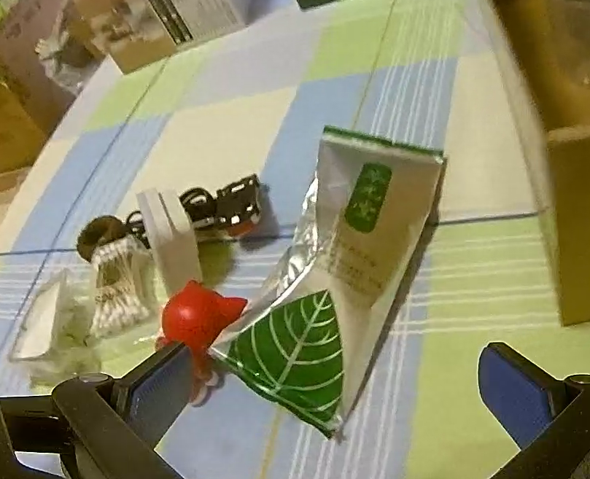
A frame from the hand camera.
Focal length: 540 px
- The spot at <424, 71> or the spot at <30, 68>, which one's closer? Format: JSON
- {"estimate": "spot at <424, 71>"}
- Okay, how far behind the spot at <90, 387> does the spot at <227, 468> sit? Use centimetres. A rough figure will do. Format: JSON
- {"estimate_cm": 19}
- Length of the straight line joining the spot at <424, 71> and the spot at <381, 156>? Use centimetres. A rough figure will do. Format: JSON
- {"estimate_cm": 13}
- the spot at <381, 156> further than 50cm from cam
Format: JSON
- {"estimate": false}
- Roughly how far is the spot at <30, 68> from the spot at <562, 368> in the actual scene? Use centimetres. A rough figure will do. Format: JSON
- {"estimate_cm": 130}
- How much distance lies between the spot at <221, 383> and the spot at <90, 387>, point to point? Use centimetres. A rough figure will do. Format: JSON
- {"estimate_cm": 24}
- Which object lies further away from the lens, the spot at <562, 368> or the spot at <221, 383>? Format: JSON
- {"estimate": "spot at <221, 383>"}
